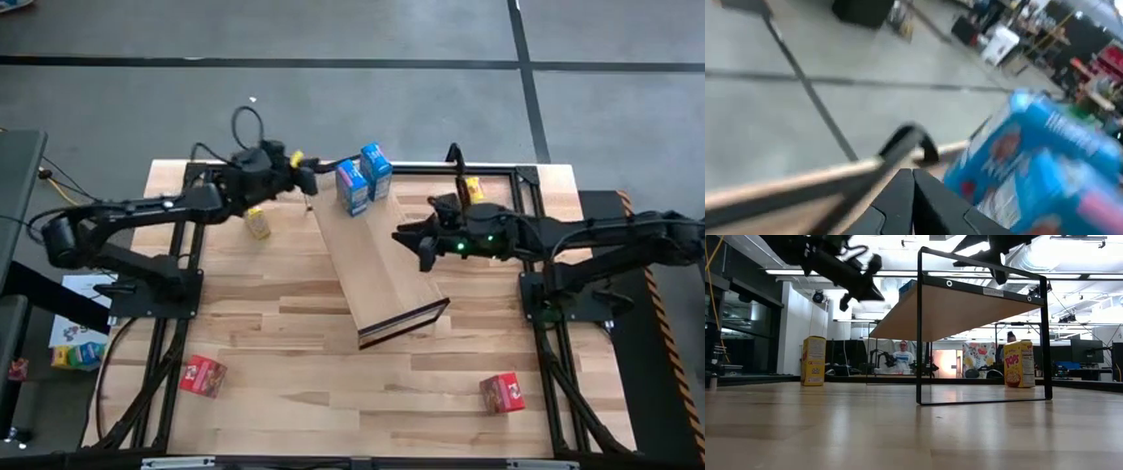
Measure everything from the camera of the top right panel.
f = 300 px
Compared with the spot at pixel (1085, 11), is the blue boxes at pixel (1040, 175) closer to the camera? yes
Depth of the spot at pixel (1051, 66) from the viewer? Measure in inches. 197.8 inches.
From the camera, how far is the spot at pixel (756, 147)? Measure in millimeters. Roughly 1414 millimeters from the viewpoint.
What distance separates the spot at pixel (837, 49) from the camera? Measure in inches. Close to 107.0 inches.
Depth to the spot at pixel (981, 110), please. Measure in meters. It's roughly 3.645 meters from the lens.
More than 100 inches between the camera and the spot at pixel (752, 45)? no
